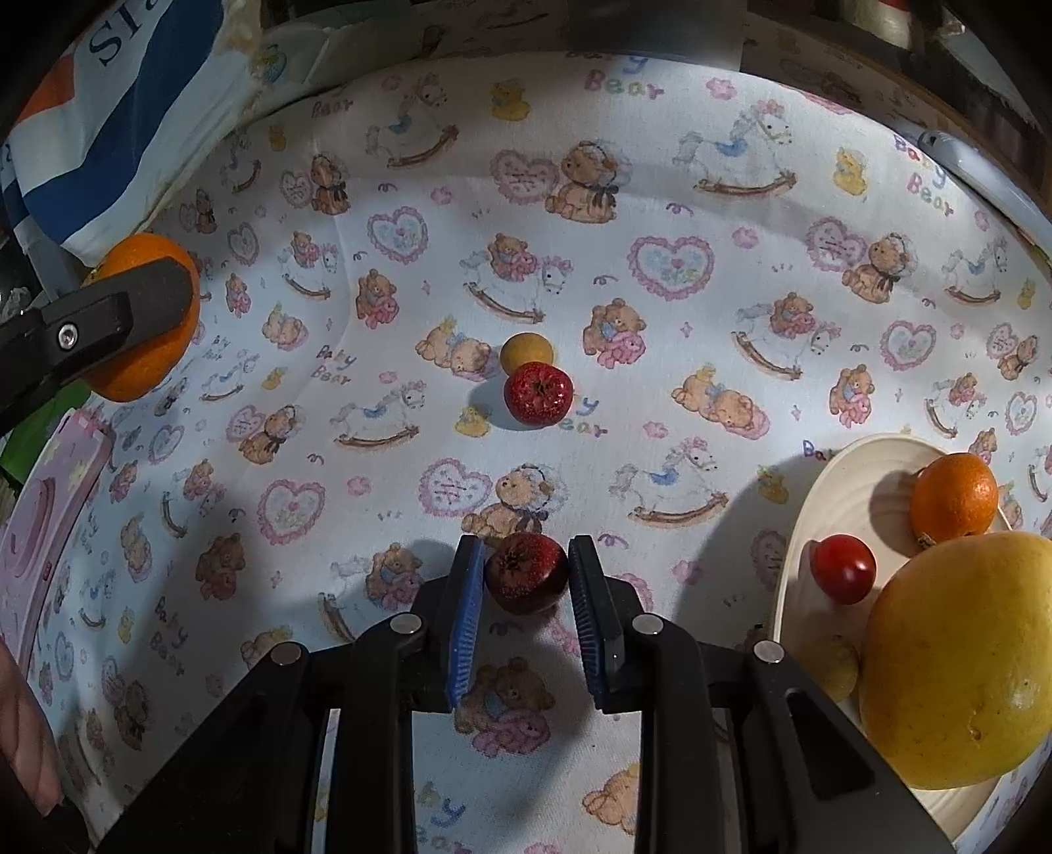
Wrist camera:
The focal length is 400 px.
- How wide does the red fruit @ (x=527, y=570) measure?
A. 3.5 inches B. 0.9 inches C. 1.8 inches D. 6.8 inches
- B. 0.9 inches
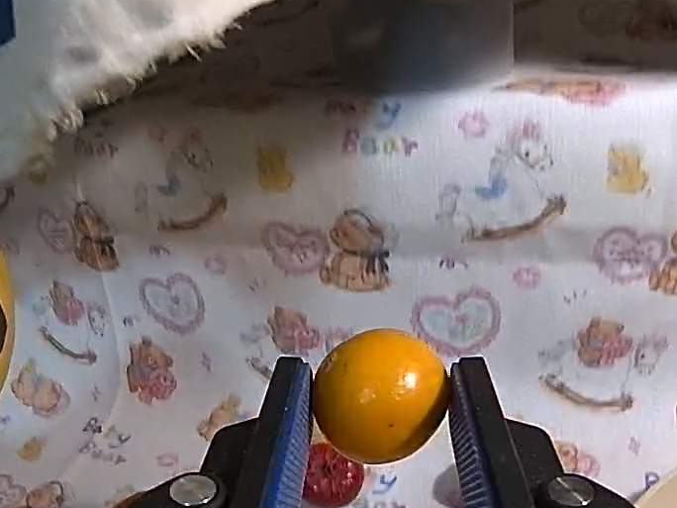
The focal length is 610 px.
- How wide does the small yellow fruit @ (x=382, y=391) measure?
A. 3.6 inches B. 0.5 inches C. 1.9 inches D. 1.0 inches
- D. 1.0 inches
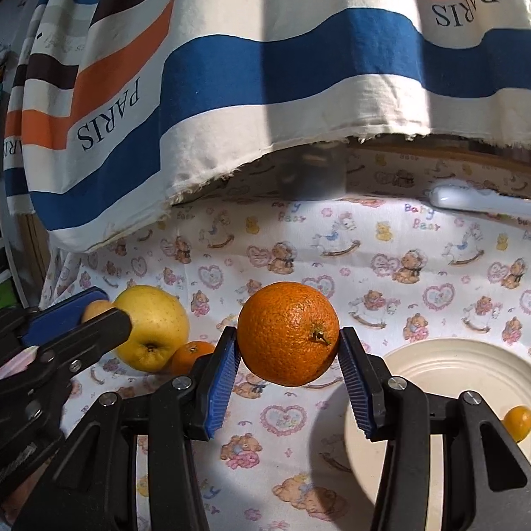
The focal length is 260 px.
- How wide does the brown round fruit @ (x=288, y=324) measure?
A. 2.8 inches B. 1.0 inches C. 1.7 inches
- C. 1.7 inches
